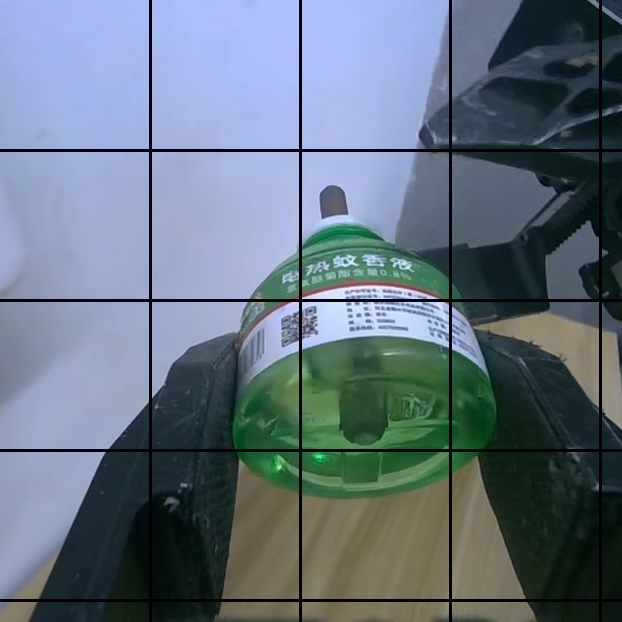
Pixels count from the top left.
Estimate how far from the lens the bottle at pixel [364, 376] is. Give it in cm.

Somewhere near 7.2 centimetres.

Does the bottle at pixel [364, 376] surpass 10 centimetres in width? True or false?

false

